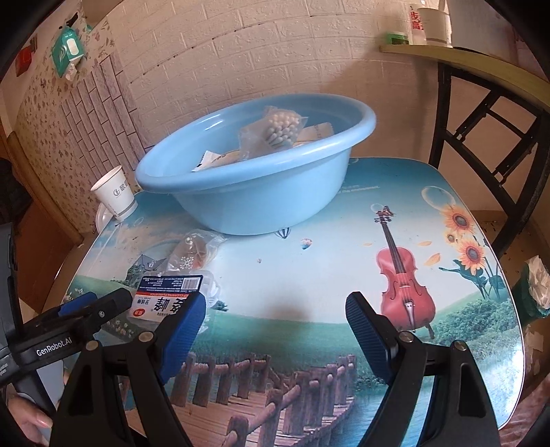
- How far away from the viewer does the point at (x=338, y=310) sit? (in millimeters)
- 141 mm
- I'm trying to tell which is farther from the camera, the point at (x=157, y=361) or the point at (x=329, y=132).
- the point at (x=329, y=132)
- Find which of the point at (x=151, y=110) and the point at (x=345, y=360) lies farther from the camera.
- the point at (x=151, y=110)
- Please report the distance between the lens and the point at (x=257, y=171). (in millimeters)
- 110 mm
